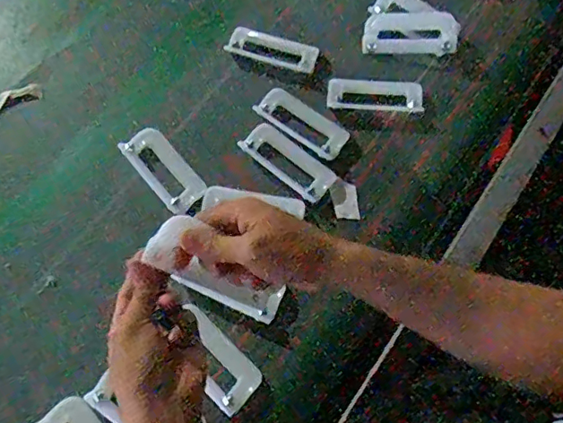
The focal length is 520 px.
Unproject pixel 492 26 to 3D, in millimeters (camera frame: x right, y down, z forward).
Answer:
(305, -267, 746)

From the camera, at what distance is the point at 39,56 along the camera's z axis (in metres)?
0.71

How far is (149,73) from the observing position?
0.70 metres

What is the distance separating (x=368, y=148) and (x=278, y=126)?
116 mm

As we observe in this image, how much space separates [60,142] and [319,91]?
0.34m

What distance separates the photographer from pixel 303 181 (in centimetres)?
63.1

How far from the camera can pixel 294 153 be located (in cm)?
64.0

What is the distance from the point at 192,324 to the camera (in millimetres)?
456

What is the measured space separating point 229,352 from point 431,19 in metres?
0.50

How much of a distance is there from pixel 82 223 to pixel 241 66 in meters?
0.29

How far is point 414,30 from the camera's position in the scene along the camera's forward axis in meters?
0.70

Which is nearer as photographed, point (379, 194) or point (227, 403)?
point (227, 403)

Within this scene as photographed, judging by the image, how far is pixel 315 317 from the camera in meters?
0.55

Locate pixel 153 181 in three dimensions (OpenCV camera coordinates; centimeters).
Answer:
(-15.6, -3.7, 63.1)

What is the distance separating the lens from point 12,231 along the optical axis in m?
0.63

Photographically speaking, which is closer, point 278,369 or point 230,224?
point 230,224

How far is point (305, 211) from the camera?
2.018 ft

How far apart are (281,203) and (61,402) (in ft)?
1.05

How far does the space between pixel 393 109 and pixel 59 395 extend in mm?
513

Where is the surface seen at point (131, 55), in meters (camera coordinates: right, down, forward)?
(-0.205, -0.213, 0.704)

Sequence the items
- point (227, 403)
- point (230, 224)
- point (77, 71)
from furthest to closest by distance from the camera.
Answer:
point (77, 71), point (227, 403), point (230, 224)

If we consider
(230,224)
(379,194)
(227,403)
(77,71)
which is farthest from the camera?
(77,71)

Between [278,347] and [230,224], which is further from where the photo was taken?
[278,347]
